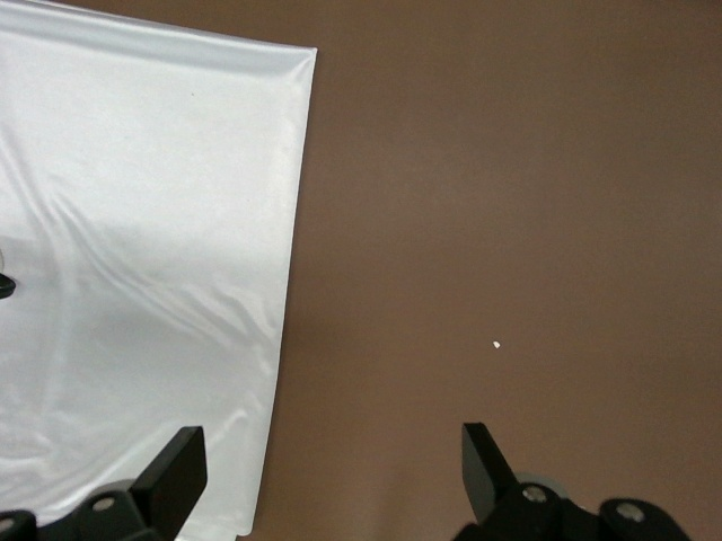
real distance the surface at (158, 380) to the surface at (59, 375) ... 0.133 m
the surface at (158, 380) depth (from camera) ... 0.597 m
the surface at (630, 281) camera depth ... 0.615 m
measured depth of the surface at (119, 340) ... 0.587 m
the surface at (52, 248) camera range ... 0.566 m
